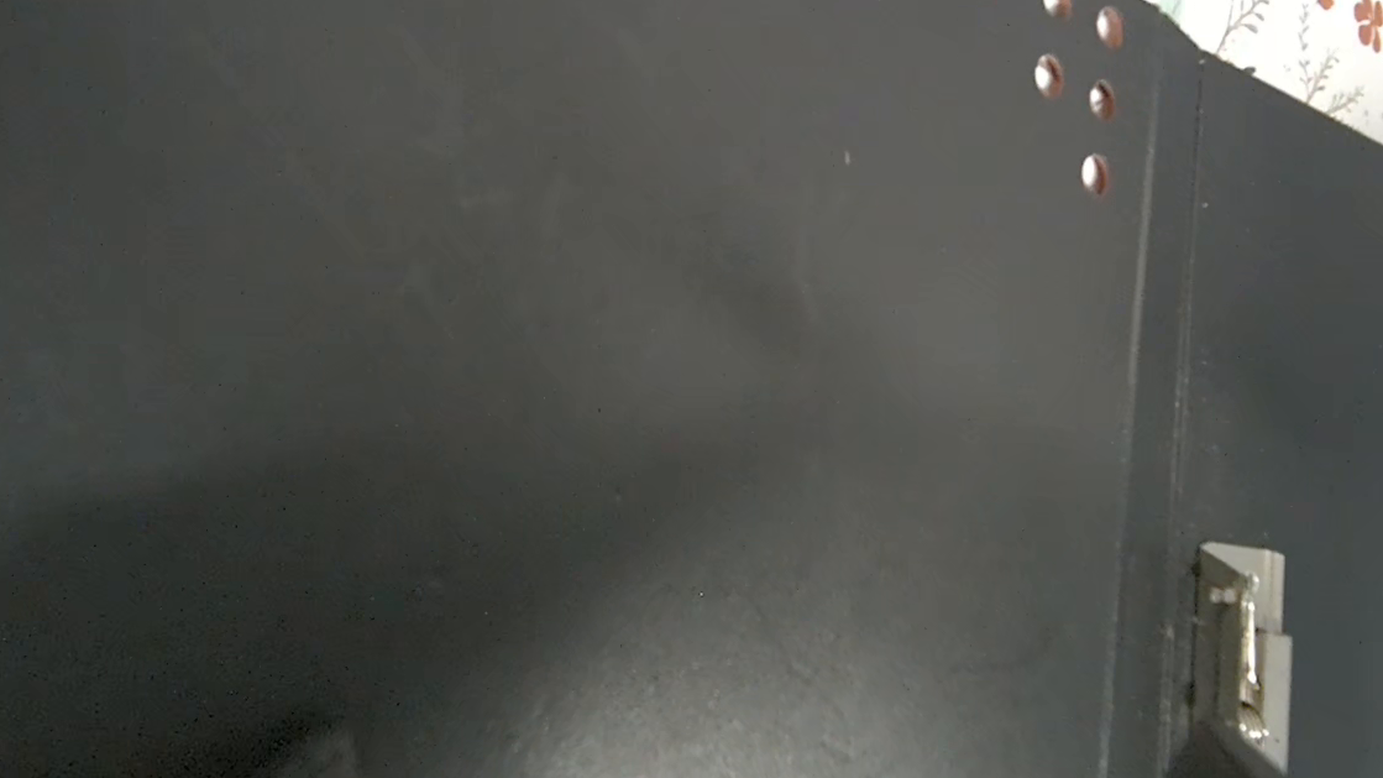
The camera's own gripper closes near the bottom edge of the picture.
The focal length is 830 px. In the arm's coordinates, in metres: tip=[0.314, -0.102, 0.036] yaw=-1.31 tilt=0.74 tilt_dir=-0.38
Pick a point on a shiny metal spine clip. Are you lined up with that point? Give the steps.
Shiny metal spine clip: pixel (1242, 643)
Where the gripper would land if lowered vertically: (651, 683)
Gap right in the picture ~ 0.133 m
Gap up in the picture ~ -0.012 m (measured parallel to the ground, though from here the point appears above the landing spot)
Picture right, in the arm's axes = (cos(yaw), sin(yaw)) = (cos(-1.31), sin(-1.31)) = (0.258, -0.966)
Picture up, in the arm's axes = (-sin(yaw), cos(yaw)) = (0.966, 0.258)
Move = gap right * picture right + gap up * picture up = 0.133 * (0.258, -0.966) + (-0.012) * (0.966, 0.258) = (0.023, -0.132) m
New position = tip + move = (0.314, -0.102) + (0.023, -0.132) = (0.337, -0.234) m
Distance to move = sqrt(0.023**2 + (-0.132)**2) = 0.134 m
Lined up (within 0.02 m)? 0.134 >= 0.02, so no
